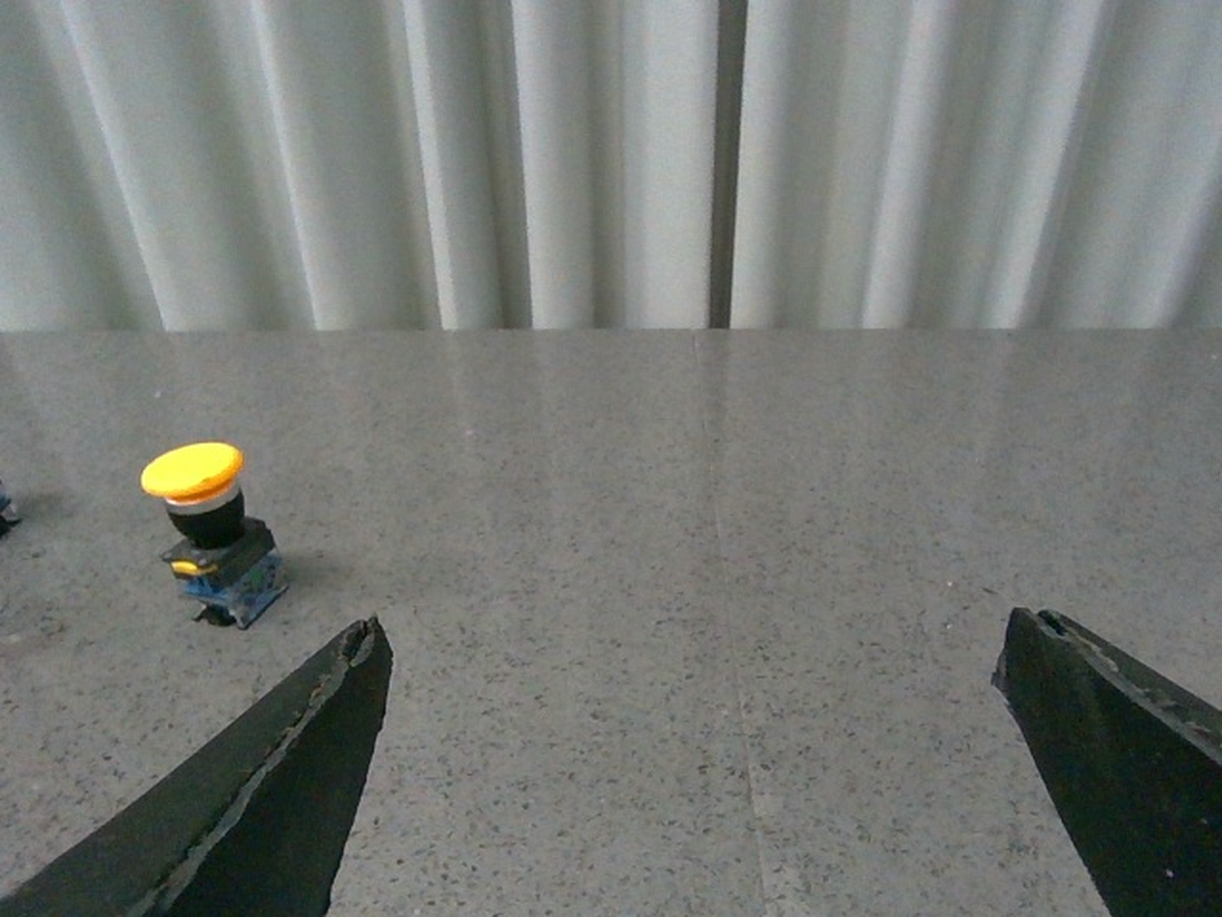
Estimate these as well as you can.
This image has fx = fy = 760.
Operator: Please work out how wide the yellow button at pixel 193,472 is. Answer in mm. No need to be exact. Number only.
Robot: 37
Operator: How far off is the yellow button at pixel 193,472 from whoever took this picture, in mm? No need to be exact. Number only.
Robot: 312
